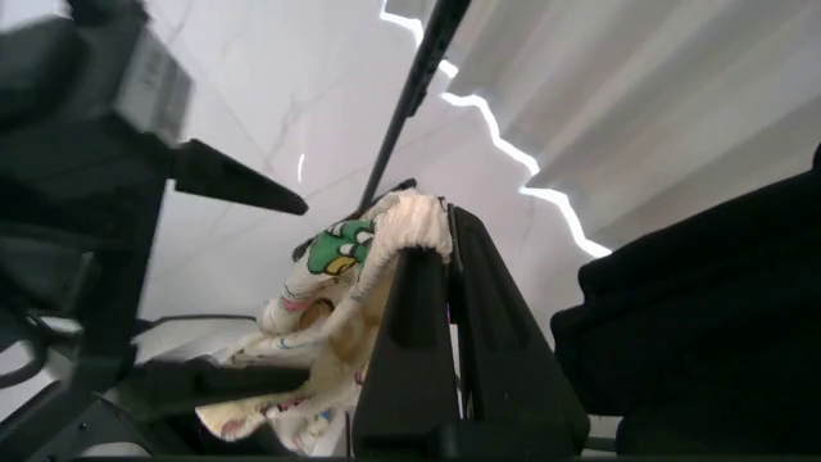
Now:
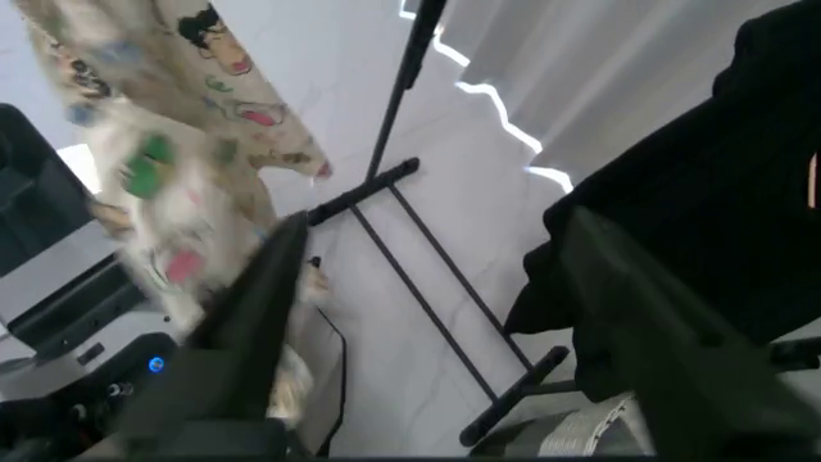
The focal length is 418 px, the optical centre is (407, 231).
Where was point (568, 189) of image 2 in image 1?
[570, 215]
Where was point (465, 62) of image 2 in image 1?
[453, 71]
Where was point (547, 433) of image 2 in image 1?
out of view
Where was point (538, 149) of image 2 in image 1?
[534, 168]
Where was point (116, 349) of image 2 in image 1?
out of view
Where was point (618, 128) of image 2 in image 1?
[625, 150]
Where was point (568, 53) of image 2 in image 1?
[571, 67]
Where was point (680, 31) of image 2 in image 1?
[701, 50]
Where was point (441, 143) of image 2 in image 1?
[432, 162]
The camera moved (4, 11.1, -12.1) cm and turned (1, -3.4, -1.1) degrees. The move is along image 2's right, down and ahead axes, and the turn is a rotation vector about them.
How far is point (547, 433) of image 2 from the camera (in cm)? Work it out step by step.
Same point in image 1: out of view, so can't triangulate
Estimated depth: about 82.0 cm
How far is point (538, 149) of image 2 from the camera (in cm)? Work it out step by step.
Same point in image 1: (534, 168)
Lens distortion: small
Corrected for the turn = (534, 168) rotated by (-1, 3.4, 1.1) degrees = (562, 177)
Shift in y = 177 - 149 = 28 px
Pixels from centre = 177 - 231 = -54 px
Depth = (focal length * move down - pixels from centre * move ahead) / shift = (418 * 11.1 - (-54) * (-12.1)) / 28 = (4639.8 - 653.4) / 28 = 3986.4 / 28 = 142.4 cm
